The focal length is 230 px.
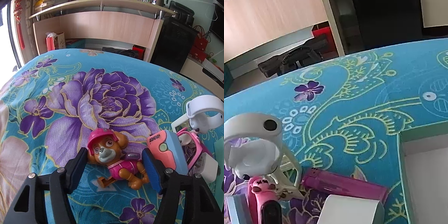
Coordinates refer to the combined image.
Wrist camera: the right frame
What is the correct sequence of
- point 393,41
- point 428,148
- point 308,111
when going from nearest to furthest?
point 428,148 → point 308,111 → point 393,41

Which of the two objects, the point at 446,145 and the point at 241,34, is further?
the point at 241,34

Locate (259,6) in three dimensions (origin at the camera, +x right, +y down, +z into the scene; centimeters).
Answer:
(-45.6, -64.5, 123.3)

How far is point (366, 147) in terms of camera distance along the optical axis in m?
0.225

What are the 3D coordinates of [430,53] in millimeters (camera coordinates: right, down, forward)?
(131, -92, 315)

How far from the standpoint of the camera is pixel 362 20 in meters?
1.158

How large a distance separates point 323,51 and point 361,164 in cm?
121.0

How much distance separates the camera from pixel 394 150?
0.699 feet

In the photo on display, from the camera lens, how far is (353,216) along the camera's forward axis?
15.1 centimetres

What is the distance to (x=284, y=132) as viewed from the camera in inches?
10.94

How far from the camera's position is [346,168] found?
0.706 ft

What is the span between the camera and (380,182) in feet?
0.633

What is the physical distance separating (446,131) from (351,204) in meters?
0.101

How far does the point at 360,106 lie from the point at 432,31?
1.271m

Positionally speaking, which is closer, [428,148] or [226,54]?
[428,148]

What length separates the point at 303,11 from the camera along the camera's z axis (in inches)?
50.26

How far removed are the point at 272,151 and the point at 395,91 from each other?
161 mm
